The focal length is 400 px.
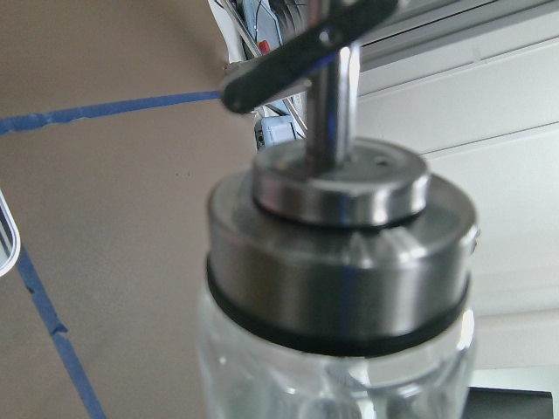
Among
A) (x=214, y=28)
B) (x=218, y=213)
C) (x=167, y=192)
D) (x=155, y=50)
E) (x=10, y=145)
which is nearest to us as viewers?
(x=218, y=213)

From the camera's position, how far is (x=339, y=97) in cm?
18.6

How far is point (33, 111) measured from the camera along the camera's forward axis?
26.8 cm

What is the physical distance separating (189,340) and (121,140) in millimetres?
189

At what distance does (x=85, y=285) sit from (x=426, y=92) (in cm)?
228.1

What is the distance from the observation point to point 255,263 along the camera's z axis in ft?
0.582

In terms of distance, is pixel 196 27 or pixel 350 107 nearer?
pixel 350 107

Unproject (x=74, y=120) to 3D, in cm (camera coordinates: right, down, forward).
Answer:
(-15.2, -6.5, 29.8)

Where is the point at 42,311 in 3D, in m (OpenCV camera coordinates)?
(-0.145, 0.063, 0.246)

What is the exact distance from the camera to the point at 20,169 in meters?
0.251

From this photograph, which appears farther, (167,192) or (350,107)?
(167,192)

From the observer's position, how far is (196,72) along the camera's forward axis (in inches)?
19.04

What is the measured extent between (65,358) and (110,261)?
0.075 m

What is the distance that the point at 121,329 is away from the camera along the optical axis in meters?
0.300

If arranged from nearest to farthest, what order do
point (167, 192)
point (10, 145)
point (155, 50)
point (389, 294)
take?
point (389, 294) < point (10, 145) < point (167, 192) < point (155, 50)

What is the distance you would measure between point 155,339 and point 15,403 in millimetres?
120

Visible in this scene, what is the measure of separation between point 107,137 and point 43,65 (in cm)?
6.7

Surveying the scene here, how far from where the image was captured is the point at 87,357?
268mm

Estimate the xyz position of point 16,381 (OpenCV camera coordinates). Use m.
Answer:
(-0.147, 0.096, 0.223)

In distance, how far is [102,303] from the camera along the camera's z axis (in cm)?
28.9

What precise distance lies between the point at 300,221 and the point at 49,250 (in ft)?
0.571

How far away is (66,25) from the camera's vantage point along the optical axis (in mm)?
310

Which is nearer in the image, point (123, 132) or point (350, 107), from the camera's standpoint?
point (350, 107)
